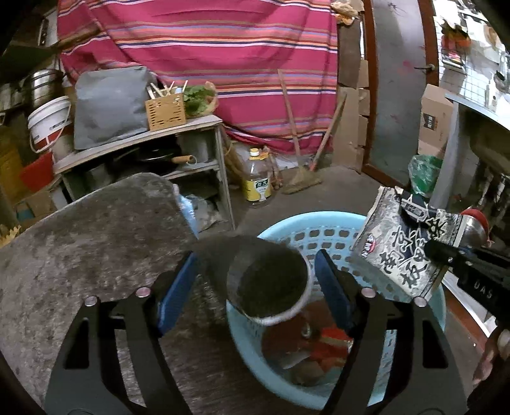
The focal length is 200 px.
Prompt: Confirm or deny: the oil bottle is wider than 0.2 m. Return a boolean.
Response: False

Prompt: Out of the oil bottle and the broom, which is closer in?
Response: The oil bottle

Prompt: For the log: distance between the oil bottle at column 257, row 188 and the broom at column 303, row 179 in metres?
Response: 0.39 m

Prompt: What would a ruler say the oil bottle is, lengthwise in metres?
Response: 0.34 m

